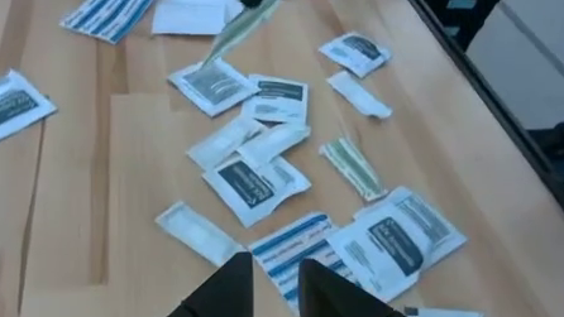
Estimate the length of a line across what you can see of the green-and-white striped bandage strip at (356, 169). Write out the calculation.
Actual size: about 5.3 cm
Opposite edges: (330, 142), (381, 195)
Size in pixels = sqrt((381 - 330)^2 + (195 - 142)^2) = 74 px
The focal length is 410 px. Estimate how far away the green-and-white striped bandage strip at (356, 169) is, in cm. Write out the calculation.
Depth = focal length * actual size / size in pixels = 410 * 5.3 / 74 = 29.4 cm
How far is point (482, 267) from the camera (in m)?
0.254
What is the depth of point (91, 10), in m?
0.365
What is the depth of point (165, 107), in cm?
30.4
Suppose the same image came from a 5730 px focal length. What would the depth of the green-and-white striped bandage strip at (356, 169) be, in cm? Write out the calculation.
Depth = focal length * actual size / size in pixels = 5730 * 5.3 / 74 = 410.4 cm
